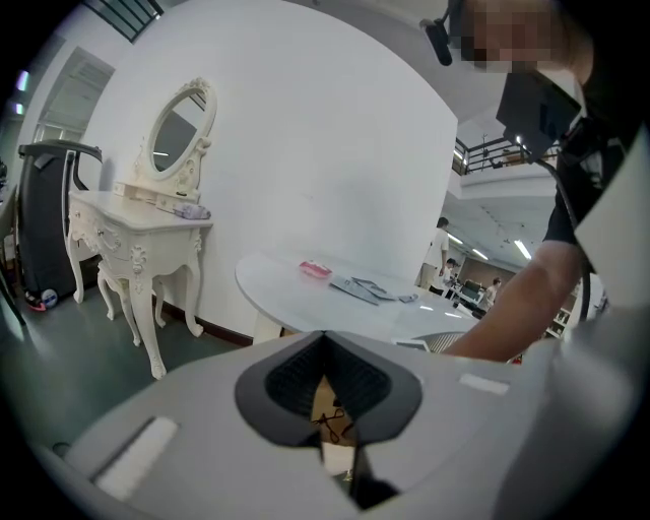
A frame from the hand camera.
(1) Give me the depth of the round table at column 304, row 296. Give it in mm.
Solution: 317 mm
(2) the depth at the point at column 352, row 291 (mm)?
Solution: 418 mm
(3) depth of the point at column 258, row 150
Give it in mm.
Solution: 620 mm
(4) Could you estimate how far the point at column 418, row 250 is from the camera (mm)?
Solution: 807 mm
